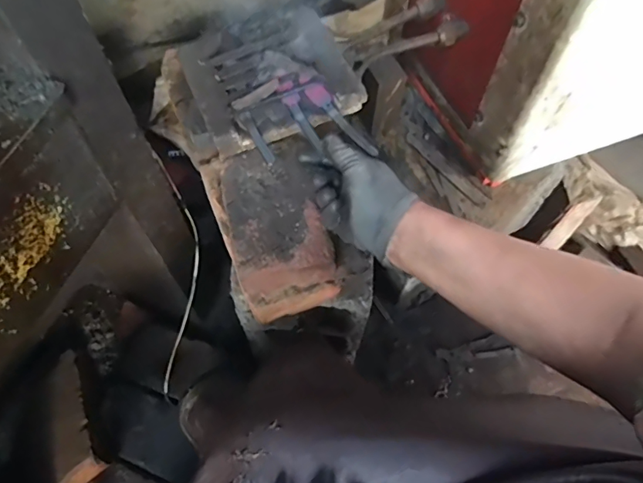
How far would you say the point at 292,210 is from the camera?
0.537m

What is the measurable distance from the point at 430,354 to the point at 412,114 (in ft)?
1.546

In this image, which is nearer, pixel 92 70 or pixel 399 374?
pixel 92 70

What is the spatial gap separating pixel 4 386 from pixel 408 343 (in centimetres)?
82.8

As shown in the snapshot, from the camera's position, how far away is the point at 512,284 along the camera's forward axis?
382 millimetres

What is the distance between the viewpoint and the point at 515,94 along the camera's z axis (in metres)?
0.521

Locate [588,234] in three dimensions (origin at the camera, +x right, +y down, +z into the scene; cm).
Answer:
(54.9, -1.4, 101.2)

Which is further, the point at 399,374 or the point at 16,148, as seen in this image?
the point at 399,374

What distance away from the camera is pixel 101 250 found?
75.2cm

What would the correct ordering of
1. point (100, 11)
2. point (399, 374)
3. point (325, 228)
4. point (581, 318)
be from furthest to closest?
point (100, 11)
point (399, 374)
point (325, 228)
point (581, 318)

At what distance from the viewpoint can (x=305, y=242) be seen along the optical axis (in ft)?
1.683

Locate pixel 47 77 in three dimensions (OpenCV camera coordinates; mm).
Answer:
(-240, -143, 387)

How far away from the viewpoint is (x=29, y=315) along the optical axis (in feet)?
1.504

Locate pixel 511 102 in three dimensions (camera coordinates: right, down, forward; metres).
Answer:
(0.208, -0.153, 0.532)

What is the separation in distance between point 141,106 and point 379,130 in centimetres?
79.7

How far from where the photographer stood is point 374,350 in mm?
931

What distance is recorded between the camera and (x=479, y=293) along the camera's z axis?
400 mm

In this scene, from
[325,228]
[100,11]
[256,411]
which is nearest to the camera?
[256,411]

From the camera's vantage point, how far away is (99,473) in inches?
30.46

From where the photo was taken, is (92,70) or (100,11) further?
(100,11)

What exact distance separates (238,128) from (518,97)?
1.004 ft

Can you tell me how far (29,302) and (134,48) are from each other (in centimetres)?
94.2

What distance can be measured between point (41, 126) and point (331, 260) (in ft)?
0.999
